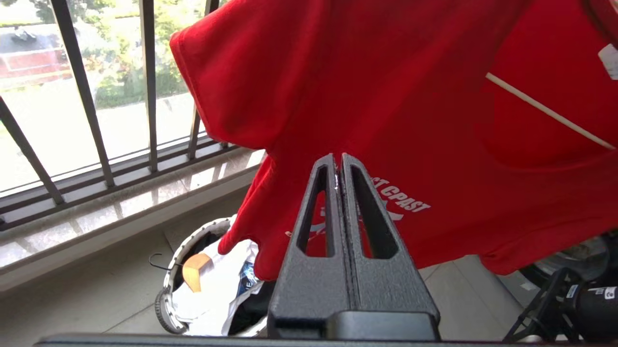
### the depth at point 208,225, in centimeters?
97.2 cm

### What's the straight distance from point 563,320 over to point 168,258, in centimeters?
113.7 cm

### So how far away from us is point 168,258 in this picture, in centimeters?
114.4 cm

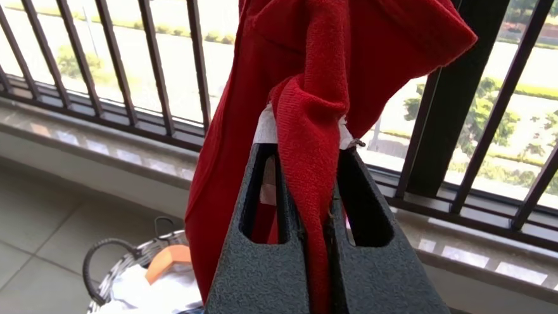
### the depth at point 7,281, in centimeters?
124.1 cm

### What's the straight distance from point 175,141 over to point 132,128, in centimeters?
15.9 cm

### So how far away from us is point 108,179 in this picture, in centimeters?
126.5 cm

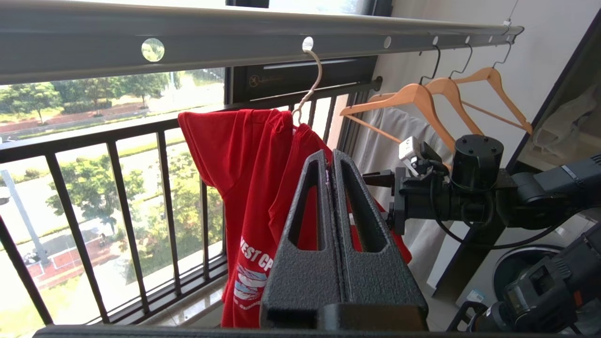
### the depth at point 435,178, in centimeters?
40.8 cm

### What's the straight distance from point 562,205 over to point 549,194, in centimeters?
2.2 cm

### So how far away from us is point 44,320 in this picture, in centimeters?
95.2 cm

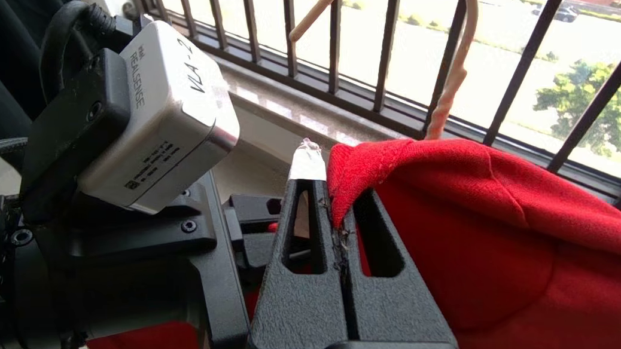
### the depth at point 546,147, in centimeters?
81.7 cm

### What's the straight distance from point 546,147 over to point 280,89, in centimeters?
64.2 cm

### So how far away from us is point 547,129 in this picture, in centimeters?
79.2 cm

